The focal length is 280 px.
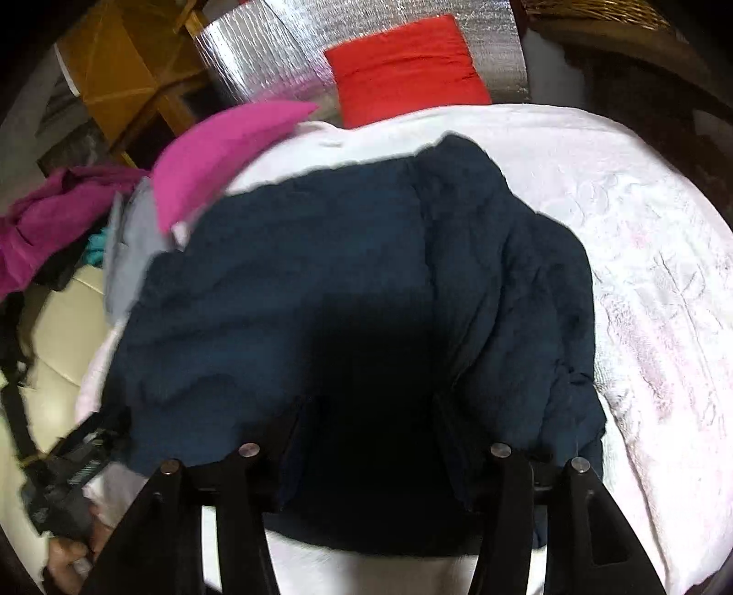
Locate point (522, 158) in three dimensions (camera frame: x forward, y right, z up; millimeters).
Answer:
(299, 210, 225)

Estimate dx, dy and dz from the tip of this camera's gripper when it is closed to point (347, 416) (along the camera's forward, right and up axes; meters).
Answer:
(0.006, -0.013, -0.011)

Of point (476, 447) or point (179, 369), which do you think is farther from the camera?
point (179, 369)

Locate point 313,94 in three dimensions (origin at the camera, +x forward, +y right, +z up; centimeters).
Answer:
(72.2, -19.8, 77.9)

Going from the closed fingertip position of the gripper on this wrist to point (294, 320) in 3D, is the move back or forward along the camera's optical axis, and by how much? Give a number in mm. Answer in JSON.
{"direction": "forward", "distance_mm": 39}

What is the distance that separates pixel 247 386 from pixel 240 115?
23.00 inches

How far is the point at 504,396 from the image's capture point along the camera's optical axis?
0.111 metres

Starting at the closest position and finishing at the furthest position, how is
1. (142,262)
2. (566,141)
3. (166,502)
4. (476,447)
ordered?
(166,502) < (476,447) < (566,141) < (142,262)

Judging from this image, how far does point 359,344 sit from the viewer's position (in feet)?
0.496

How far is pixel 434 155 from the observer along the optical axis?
216 millimetres

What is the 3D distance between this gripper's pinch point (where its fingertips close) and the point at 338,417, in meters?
0.022

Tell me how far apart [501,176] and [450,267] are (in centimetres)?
11.1

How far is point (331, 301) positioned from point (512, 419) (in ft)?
0.391

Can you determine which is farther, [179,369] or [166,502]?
[179,369]

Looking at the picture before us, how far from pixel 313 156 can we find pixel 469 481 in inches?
23.08

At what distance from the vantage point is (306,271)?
189 mm

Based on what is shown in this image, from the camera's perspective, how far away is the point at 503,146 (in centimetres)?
32.9

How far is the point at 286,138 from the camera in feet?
1.648

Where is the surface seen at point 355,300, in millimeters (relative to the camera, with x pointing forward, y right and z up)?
(166, -9, 12)

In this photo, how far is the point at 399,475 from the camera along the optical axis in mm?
119

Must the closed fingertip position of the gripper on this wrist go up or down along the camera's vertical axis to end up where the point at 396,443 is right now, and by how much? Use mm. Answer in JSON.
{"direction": "down", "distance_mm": 23}

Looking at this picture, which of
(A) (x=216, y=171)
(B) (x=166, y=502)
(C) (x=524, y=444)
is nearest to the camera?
(B) (x=166, y=502)

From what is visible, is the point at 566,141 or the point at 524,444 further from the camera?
the point at 566,141

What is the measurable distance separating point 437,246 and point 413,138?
0.378 m

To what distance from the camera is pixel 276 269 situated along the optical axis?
0.195m

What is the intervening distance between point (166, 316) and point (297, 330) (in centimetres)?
15.9

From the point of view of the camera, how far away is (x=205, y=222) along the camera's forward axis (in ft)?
0.837
